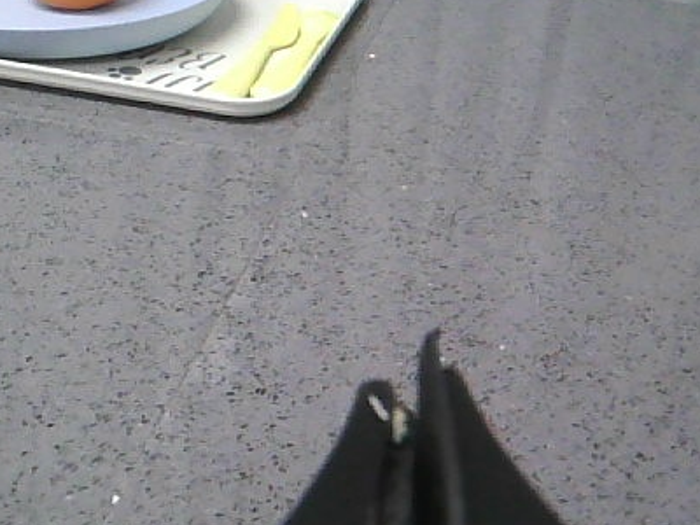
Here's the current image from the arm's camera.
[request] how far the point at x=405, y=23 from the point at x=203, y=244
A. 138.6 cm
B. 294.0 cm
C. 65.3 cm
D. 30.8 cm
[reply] D
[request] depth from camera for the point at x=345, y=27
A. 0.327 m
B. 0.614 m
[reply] B
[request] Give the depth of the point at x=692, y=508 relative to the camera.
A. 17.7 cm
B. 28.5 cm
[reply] B
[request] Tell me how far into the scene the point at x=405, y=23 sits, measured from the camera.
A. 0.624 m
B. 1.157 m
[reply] A
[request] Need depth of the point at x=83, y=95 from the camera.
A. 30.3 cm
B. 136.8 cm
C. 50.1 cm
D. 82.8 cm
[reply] C
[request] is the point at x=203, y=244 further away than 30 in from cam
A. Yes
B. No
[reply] B
